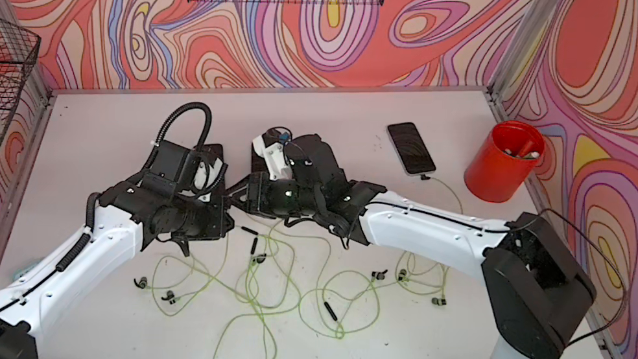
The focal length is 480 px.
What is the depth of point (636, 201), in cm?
81.8
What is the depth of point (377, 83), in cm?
126.1
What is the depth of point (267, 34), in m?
1.14
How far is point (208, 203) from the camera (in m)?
0.75
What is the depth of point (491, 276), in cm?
47.4
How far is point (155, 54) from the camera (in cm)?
118.6
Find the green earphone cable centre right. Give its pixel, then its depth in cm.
(322, 288), 89.9 cm
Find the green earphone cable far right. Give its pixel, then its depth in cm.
(437, 297), 88.6 cm
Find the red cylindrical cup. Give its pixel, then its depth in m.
(511, 151), 1.013 m
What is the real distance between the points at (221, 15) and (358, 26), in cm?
32.5
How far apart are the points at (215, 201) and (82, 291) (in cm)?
28.1
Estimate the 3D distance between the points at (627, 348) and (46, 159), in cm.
123.3
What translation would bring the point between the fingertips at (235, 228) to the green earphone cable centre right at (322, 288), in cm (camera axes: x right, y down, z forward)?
16.2, 12.7, 7.3
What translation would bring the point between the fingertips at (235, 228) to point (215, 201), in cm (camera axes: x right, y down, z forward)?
-2.9, -5.9, -8.3
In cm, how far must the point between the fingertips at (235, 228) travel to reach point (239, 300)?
15.5
